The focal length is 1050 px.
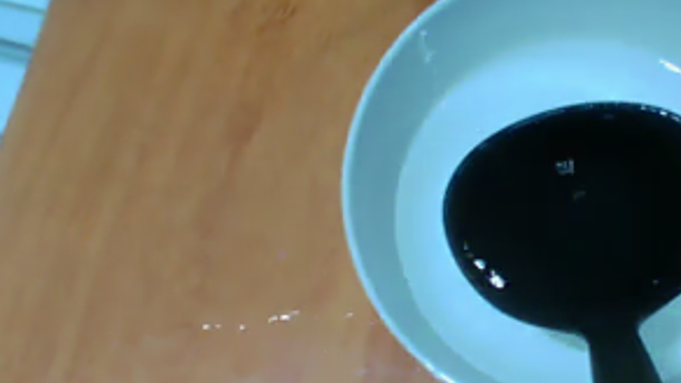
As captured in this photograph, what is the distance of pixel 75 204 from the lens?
503mm

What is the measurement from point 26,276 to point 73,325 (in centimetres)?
3.2

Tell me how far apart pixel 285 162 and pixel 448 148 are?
0.270ft

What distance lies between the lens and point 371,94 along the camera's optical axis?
0.398 metres

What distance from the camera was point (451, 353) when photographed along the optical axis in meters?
0.404

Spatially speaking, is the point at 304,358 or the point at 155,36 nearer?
the point at 304,358

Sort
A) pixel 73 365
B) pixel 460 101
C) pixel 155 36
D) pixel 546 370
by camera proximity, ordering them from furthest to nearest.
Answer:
pixel 155 36 → pixel 73 365 → pixel 460 101 → pixel 546 370

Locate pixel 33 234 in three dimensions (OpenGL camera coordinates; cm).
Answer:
(-13.7, -2.0, -50.2)

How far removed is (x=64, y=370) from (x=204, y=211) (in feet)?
0.300

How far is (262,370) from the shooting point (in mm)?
465

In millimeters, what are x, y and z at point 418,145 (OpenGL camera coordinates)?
(33, 19, -443)

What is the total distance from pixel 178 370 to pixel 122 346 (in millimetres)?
28

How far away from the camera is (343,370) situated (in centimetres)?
45.9

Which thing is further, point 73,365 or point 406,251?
point 73,365

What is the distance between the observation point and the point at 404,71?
415 mm

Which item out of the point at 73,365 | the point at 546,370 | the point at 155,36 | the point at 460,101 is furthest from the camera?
the point at 155,36

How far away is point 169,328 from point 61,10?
166 mm

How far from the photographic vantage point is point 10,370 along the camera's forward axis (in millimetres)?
485

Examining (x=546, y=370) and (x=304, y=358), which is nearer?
(x=546, y=370)

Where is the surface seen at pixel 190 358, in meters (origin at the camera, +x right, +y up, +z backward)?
(-0.065, -0.073, -0.472)

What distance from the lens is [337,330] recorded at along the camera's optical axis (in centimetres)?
46.4

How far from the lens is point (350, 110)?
0.494 m

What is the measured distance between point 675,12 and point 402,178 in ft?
0.428
